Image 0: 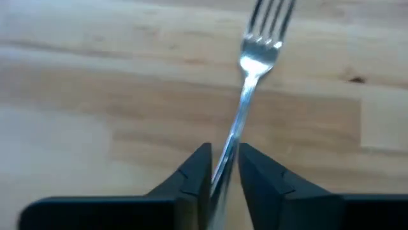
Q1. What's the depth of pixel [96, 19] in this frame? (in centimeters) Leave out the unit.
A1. 16.0

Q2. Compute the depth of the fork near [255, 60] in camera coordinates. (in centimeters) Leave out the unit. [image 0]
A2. 14.4

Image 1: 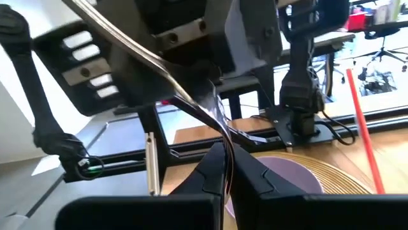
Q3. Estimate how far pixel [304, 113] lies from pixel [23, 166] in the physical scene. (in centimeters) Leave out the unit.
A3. 309.2

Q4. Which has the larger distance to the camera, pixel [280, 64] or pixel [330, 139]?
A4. pixel [280, 64]

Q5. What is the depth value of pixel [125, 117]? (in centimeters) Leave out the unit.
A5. 308.1

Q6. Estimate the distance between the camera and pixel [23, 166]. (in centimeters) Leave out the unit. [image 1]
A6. 236.9

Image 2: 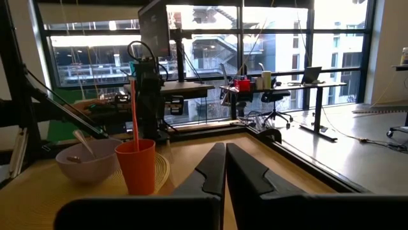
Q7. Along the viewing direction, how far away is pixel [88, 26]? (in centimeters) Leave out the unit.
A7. 297.3

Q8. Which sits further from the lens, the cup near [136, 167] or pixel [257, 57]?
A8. pixel [257, 57]

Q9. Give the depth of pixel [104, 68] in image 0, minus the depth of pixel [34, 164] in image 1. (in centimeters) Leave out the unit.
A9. -221.1

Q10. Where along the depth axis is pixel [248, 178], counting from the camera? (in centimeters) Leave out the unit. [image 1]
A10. 6.7

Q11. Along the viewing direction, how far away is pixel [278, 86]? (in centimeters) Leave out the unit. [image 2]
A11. 279.6

